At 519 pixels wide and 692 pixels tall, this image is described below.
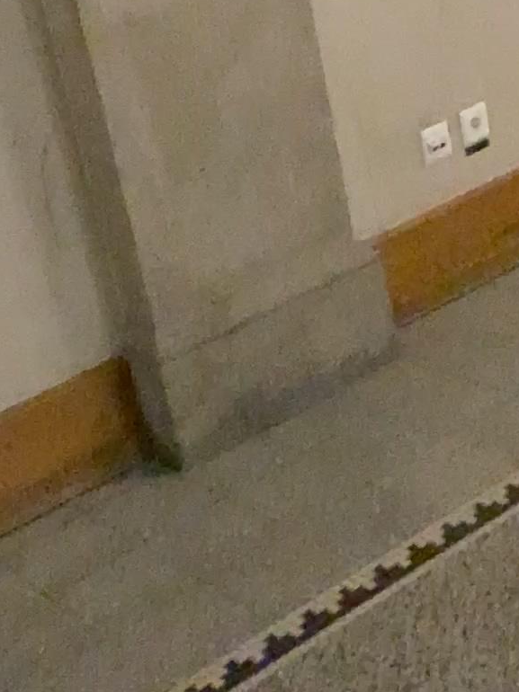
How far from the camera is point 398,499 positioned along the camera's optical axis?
8.74ft

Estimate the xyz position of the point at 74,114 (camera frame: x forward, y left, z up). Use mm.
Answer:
(2720, 357, 446)

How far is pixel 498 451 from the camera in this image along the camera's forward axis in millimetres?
2744

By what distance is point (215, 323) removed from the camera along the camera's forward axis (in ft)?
9.53

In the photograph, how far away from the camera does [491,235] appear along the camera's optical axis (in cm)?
349

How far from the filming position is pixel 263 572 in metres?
2.53

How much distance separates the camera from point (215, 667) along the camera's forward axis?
7.51 feet

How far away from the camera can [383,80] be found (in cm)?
319

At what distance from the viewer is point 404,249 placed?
131 inches

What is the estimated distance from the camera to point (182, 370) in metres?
2.88
